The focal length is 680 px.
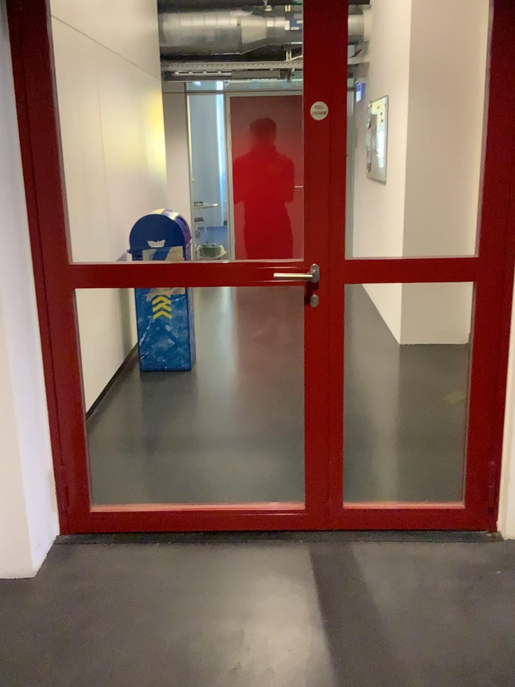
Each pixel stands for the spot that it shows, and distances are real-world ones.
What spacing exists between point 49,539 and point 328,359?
128cm

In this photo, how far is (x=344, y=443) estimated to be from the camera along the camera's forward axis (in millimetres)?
3612

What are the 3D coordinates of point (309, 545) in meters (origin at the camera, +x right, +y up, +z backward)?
(0.20, -0.78, -2.66)

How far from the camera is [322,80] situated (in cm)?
228

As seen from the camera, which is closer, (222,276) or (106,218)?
(222,276)

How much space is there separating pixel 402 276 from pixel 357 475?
1130 mm

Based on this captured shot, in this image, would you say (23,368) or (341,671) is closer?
(341,671)

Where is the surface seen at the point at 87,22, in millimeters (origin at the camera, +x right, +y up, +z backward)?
(-960, 1816, -3823)

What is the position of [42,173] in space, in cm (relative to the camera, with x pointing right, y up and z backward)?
(-75, 60, -239)

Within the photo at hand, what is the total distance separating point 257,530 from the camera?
108 inches

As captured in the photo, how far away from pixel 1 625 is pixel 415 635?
1.33 m

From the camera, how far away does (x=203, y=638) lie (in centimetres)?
218

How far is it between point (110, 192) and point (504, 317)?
9.02ft

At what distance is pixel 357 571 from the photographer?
8.20 feet

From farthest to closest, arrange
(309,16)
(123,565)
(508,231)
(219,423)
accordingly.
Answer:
(219,423) > (123,565) > (508,231) > (309,16)

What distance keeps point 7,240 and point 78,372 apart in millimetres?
662

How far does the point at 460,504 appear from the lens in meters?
2.79

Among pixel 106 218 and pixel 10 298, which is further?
pixel 106 218

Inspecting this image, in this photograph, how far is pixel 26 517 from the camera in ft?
8.10

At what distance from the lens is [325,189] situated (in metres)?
2.38

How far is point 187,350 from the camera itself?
4784mm

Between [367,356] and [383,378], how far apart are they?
0.30 metres

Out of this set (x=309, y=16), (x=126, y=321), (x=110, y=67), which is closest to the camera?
(x=309, y=16)
